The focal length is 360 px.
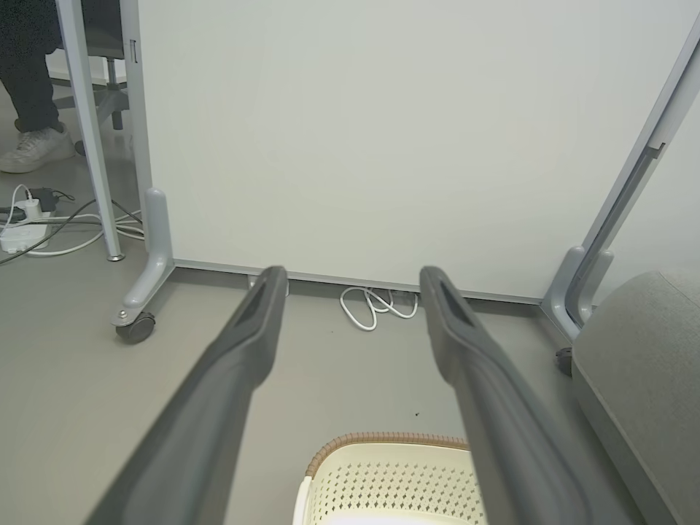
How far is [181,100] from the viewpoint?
0.64 meters

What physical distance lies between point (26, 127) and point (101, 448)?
1.39 metres

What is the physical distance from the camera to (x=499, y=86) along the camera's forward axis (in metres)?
0.63

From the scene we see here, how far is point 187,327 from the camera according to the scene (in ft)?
2.50

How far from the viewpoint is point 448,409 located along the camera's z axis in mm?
676

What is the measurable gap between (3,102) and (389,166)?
2360mm

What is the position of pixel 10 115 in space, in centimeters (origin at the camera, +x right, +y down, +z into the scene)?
(-167.5, -72.4, 171.9)

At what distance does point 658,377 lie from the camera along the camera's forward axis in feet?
1.59

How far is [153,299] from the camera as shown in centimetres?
81.8

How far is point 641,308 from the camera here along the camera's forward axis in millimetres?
543

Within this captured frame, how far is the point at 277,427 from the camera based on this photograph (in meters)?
0.60

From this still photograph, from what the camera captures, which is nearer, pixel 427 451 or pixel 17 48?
pixel 427 451

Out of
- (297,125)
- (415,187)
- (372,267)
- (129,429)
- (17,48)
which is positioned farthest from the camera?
(17,48)

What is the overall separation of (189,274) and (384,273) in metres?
0.49

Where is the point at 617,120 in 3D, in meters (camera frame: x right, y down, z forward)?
(0.533, -0.283, 0.664)

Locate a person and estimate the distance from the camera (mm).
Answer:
(16, 73), 1159 mm

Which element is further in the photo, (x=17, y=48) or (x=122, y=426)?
(x=17, y=48)

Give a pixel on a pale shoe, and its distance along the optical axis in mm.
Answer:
[33, 149], 1330 mm

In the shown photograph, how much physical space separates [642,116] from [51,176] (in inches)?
71.08
